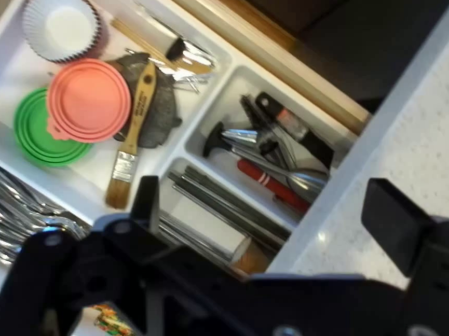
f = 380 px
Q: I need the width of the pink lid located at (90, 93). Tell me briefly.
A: For the pink lid located at (90, 93), the width is 9.1 cm.
